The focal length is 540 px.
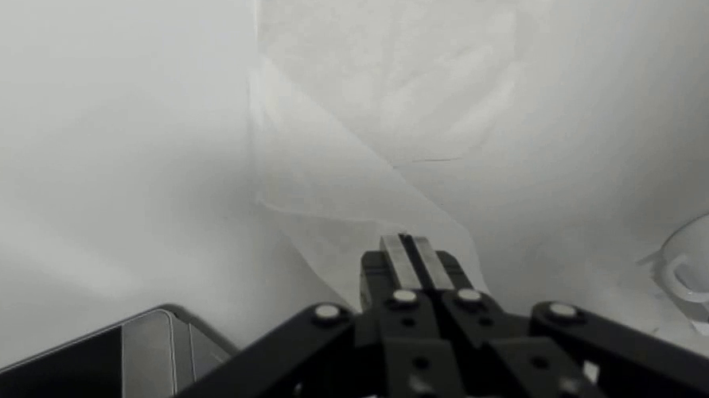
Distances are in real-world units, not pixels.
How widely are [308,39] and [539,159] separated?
0.21 m

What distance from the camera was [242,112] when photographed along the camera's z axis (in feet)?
0.97

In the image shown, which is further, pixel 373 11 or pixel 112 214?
pixel 112 214

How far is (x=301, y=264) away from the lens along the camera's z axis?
42.2 cm

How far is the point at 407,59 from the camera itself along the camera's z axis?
303 mm

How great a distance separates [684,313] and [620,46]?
347mm

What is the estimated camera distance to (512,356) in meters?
0.10

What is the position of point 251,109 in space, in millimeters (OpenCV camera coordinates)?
(-57, -50, 296)

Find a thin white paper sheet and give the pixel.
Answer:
(320,164)

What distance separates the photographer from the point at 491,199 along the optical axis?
43.0 cm

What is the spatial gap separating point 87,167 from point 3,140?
0.04 m

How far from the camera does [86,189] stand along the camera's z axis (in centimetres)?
30.2

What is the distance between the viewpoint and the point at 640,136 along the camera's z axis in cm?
42.2

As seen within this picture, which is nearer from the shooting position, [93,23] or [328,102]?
[93,23]

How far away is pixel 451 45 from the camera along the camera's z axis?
0.30 metres

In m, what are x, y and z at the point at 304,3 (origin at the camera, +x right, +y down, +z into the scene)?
(-0.024, -0.093, 0.259)

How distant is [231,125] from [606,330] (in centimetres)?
22.8

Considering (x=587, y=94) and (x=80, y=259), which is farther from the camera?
(x=587, y=94)
